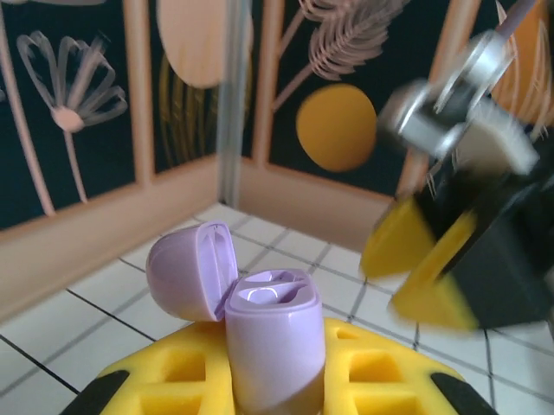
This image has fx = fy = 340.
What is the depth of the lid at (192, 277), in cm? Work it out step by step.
True span ≈ 2.0 cm
Opposite edges: (183, 228), (201, 320)
Span in the image = √((201 − 183)² + (320 − 228)²) = 94 px
Distance = focal length × true span / span in the image = 340 × 2.0 / 94 = 7.2 cm
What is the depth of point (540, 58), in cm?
53.4
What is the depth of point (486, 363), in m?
0.485
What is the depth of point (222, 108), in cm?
79.9
